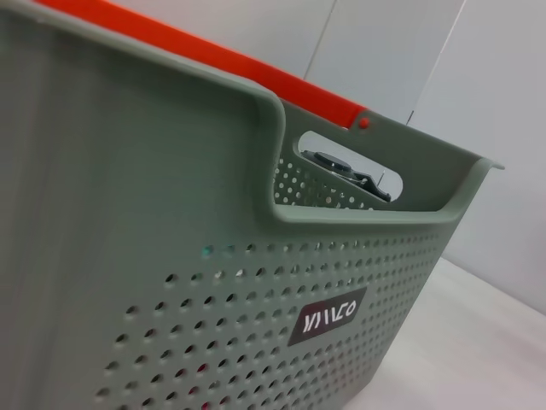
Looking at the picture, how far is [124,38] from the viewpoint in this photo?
0.359 feet

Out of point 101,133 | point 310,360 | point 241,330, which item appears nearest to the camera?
point 101,133

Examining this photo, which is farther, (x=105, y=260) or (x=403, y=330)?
(x=403, y=330)

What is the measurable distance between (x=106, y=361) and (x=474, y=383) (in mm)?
432

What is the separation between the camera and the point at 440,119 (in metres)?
0.930

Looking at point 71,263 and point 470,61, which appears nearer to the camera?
point 71,263

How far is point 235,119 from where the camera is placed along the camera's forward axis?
0.469 ft

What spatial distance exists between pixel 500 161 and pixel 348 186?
530 millimetres

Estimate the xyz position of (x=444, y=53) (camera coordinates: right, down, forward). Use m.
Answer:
(0.313, -0.274, 0.924)

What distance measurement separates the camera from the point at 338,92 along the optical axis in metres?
0.708

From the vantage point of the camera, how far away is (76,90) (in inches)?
4.46

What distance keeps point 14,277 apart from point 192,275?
5.3 centimetres

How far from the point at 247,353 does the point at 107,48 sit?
138mm

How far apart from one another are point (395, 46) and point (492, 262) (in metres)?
0.393

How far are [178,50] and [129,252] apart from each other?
0.317m

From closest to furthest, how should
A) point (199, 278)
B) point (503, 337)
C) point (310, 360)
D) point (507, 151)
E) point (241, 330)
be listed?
point (199, 278)
point (241, 330)
point (310, 360)
point (503, 337)
point (507, 151)

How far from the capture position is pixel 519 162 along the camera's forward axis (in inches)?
33.65

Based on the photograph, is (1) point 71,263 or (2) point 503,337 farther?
(2) point 503,337

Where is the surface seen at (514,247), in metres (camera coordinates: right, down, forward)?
(0.404, 0.063, 0.858)

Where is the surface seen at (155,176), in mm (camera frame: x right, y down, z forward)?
(-29, -8, 135)

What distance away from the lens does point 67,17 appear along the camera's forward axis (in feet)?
0.347

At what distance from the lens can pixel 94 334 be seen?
0.487 feet

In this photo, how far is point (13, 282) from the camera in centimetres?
12.9
